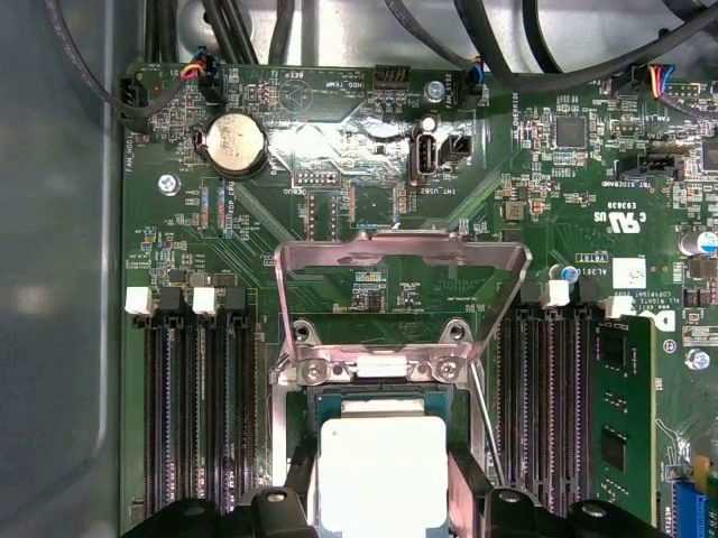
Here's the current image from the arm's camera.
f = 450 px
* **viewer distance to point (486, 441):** 16.1 centimetres
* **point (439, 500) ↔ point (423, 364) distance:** 4.5 centimetres
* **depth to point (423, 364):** 15.7 centimetres
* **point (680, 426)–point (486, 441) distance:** 7.6 centimetres
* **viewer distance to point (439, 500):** 14.7 centimetres
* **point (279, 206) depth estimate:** 15.9 centimetres
